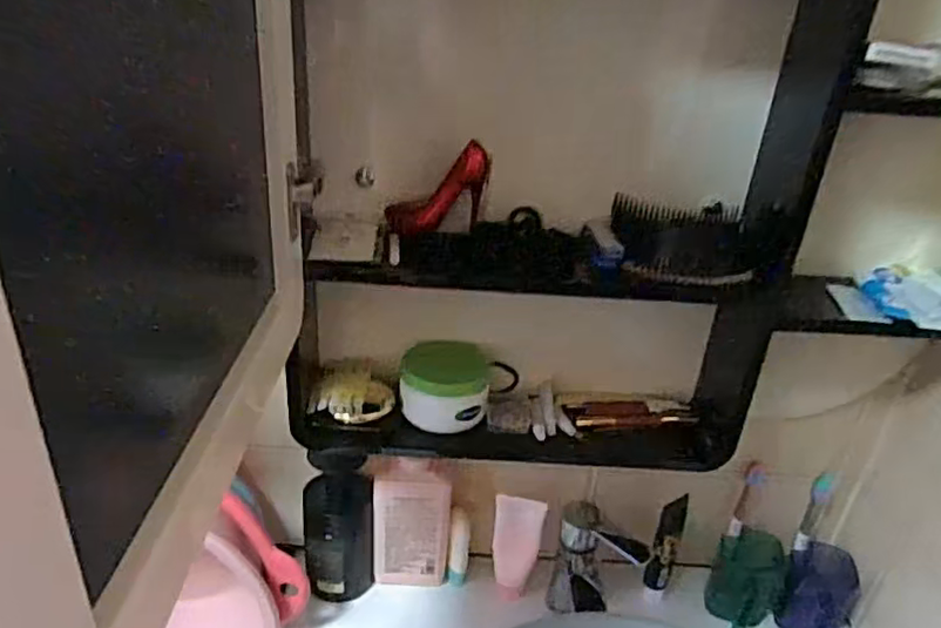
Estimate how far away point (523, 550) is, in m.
0.895
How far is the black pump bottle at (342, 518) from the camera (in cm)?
88.9
